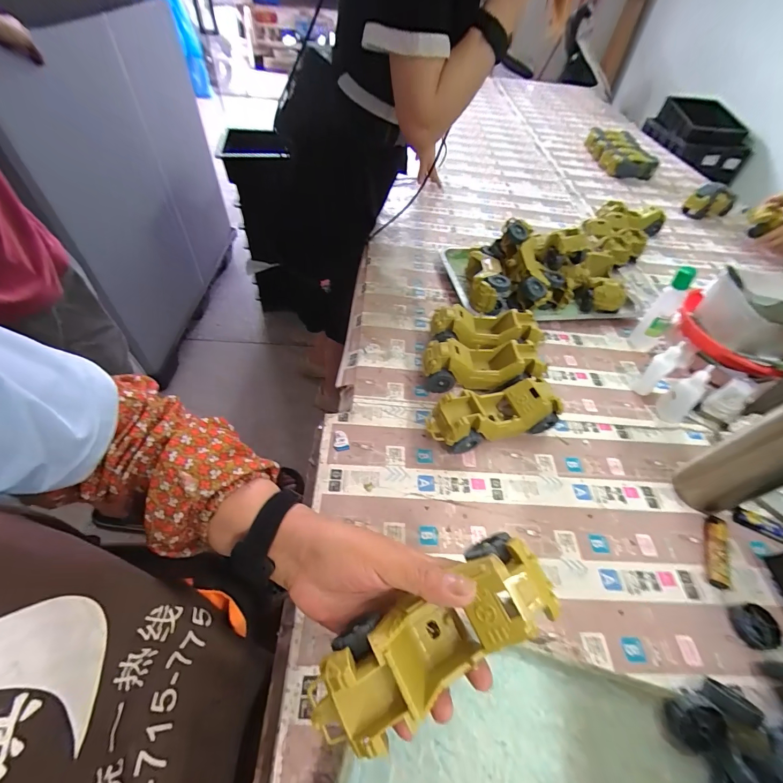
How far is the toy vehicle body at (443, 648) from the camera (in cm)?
24.1
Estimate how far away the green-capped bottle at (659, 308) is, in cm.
58.6
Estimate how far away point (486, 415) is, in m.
0.426
